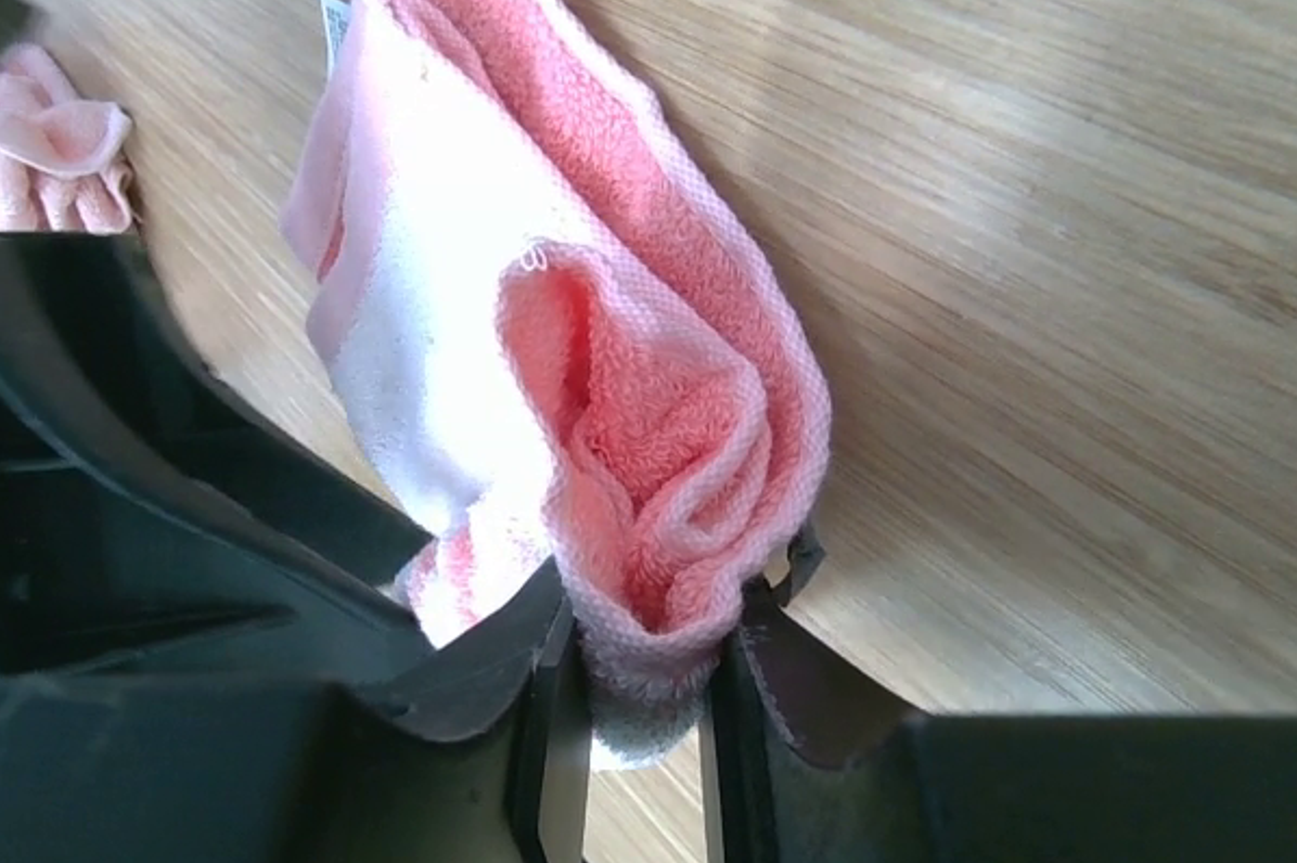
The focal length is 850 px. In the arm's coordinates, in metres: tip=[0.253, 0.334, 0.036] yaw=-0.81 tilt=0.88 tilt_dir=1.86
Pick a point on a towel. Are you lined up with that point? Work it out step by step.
Towel: at (560, 343)
Going straight down, the gripper lands at: (736, 510)
Error right in the image ≈ -0.015 m
Error up in the image ≈ 0.036 m
Image right, in the arm's axes = (cos(yaw), sin(yaw)) = (cos(-0.81), sin(-0.81)) = (0.689, -0.724)
Image up, in the arm's axes = (-sin(yaw), cos(yaw)) = (0.724, 0.689)
Move = error right × image right + error up × image up = -0.015 × (0.689, -0.724) + 0.036 × (0.724, 0.689) = (0.016, 0.036) m
Goal = tip + move = (0.253, 0.334) + (0.016, 0.036) = (0.269, 0.370) m
Length of the move = √(0.016² + 0.036²) = 0.039 m
Lined up (within 0.02 m)? 0.039 ≥ 0.02, so no
